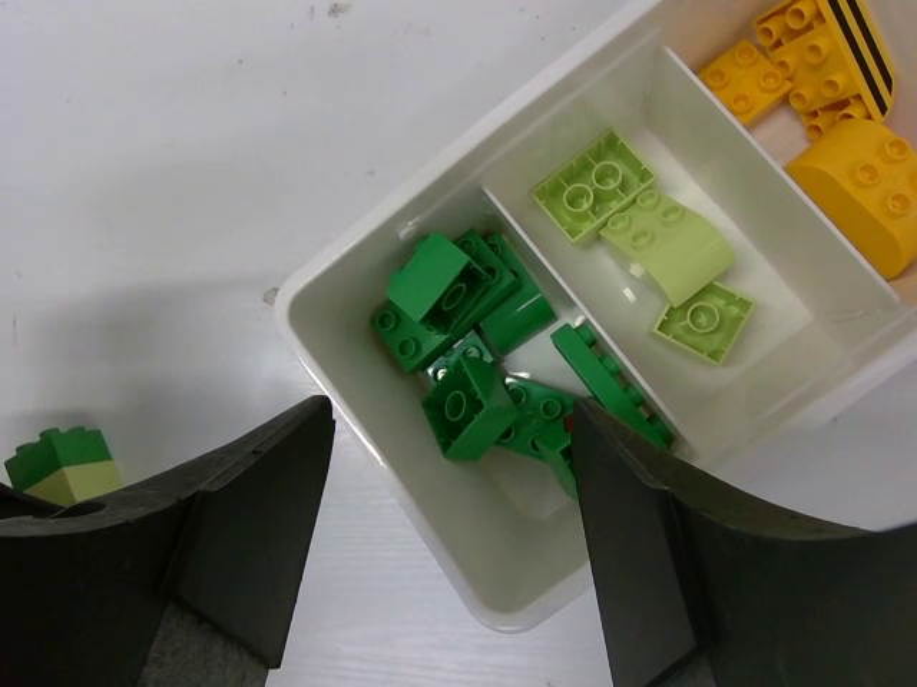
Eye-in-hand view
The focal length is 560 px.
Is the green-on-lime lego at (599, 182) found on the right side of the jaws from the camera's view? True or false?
True.
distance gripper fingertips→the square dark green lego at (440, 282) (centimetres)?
7.2
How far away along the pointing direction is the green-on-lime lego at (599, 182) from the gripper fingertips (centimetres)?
14.2
